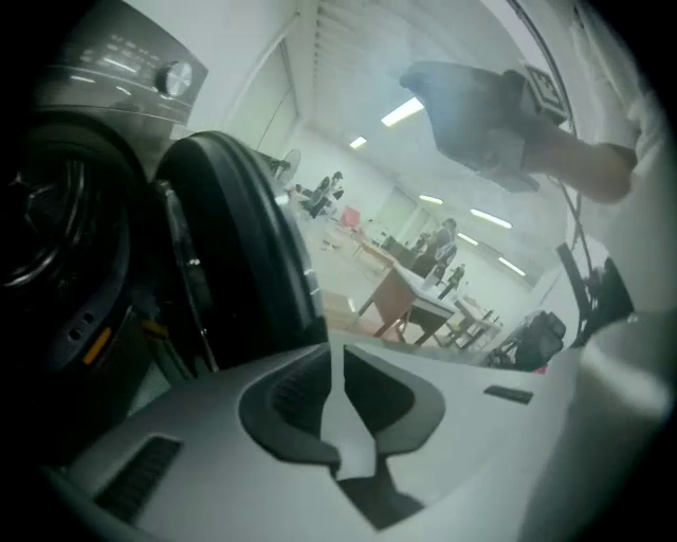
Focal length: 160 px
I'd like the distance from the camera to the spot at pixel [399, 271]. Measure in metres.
1.347 m
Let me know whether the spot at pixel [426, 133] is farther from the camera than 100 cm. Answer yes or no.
yes
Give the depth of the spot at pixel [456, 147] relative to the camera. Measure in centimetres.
14.7 cm
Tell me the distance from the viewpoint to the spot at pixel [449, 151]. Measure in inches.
6.4 in
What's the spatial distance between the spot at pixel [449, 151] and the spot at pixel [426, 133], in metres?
3.784 m
